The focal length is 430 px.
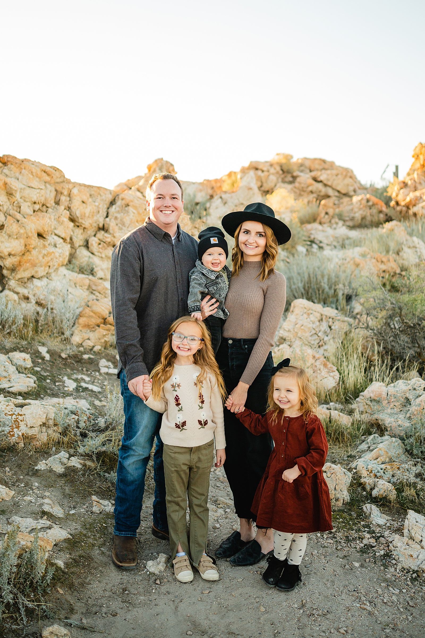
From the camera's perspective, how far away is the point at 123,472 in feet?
9.04

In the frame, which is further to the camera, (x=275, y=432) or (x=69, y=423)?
(x=69, y=423)

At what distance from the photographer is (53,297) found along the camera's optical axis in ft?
21.3

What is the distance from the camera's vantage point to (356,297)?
7.53 meters

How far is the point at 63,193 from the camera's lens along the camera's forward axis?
7.34 metres

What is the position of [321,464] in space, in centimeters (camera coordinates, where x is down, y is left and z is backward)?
(83, -62, -244)

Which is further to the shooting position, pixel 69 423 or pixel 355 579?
pixel 69 423

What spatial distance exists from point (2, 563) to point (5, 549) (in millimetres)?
68

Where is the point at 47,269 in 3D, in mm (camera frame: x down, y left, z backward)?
(-781, 2635, -6812)

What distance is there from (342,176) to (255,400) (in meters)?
15.5

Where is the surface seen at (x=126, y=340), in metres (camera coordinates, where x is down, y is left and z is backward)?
(0.13, 0.52, -2.57)

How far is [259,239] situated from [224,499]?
2.28m

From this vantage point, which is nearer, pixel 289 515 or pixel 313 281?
pixel 289 515

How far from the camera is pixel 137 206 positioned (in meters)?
8.12

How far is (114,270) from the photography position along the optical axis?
2670 millimetres

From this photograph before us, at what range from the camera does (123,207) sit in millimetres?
8016

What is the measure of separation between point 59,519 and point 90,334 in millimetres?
3761

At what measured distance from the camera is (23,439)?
3.52 metres

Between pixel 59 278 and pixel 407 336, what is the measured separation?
5308 mm

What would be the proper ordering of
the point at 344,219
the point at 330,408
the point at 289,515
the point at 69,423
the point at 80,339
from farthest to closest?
the point at 344,219 > the point at 80,339 > the point at 330,408 > the point at 69,423 > the point at 289,515

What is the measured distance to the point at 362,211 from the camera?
44.7 feet

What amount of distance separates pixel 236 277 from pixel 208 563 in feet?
6.05

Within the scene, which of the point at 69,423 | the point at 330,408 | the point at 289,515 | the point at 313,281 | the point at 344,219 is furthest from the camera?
the point at 344,219
